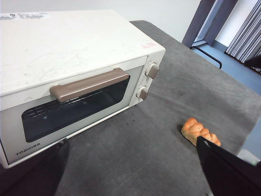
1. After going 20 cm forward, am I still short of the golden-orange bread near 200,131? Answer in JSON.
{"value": true}
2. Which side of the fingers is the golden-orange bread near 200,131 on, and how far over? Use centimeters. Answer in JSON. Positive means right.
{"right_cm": 18.2}
